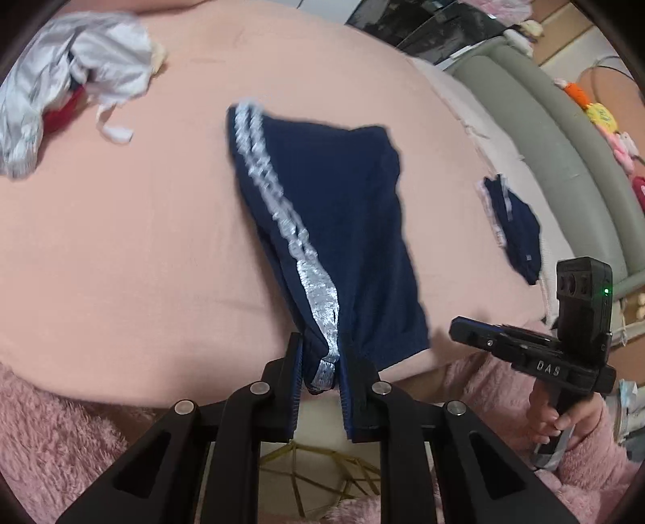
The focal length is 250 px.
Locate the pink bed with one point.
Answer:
(121, 242)

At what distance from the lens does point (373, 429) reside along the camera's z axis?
60mm

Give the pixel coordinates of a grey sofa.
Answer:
(564, 133)
